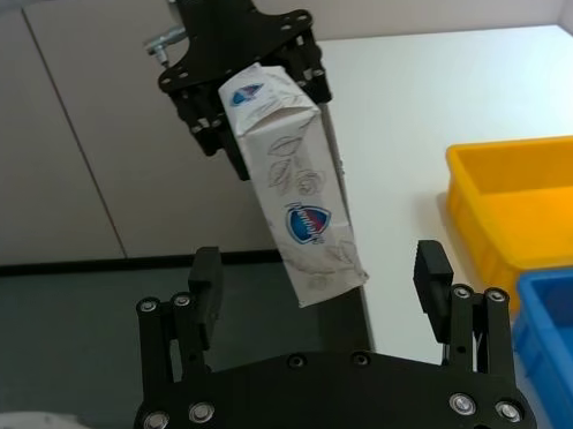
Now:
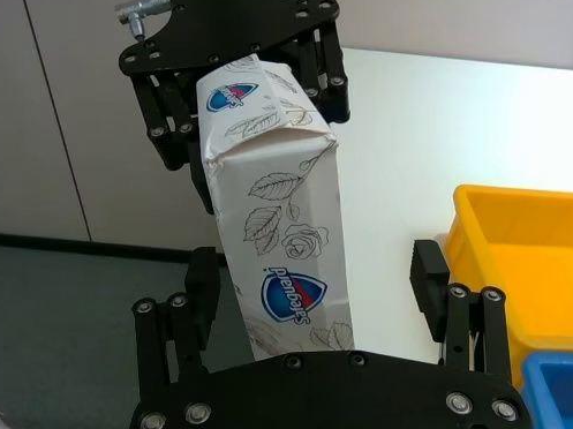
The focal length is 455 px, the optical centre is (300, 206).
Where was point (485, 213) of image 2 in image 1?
[478, 168]
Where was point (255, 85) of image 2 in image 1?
[261, 84]
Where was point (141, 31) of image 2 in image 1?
[165, 58]
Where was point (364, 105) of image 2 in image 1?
[358, 90]
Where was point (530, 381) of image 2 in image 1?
[524, 297]
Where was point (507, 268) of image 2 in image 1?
[505, 213]
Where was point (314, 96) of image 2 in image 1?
[303, 85]
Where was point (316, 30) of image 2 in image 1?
[299, 37]
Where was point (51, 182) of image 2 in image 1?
[82, 209]
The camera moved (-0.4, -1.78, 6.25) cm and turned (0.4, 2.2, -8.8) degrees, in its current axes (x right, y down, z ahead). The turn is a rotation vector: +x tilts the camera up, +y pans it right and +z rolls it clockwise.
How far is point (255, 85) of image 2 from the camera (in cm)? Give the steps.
Match in image 1: (261, 84)
Lens distortion: small
With the camera's turn undone = (261, 84) rotated by (-0.4, -2.2, 8.8) degrees = (262, 81)
Disparity in x = 262 - 255 = 7 px, too small to triangulate
Depth by eye: about 13.0 cm
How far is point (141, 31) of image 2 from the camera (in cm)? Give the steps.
Match in image 1: (165, 58)
Lens distortion: small
With the camera's turn undone = (165, 58) rotated by (-0.4, -2.2, 8.8) degrees = (171, 39)
Disparity in x = 171 - 141 = 30 px
Pixels from centre = 171 - 300 = -129 px
Depth = (focal length * move right - pixels from centre * move ahead) / disparity = (455 * (-0.4) - (-129) * 6.25) / 30 = (-182 - (-806.25)) / 30 = 624.25 / 30 = 20.8 cm
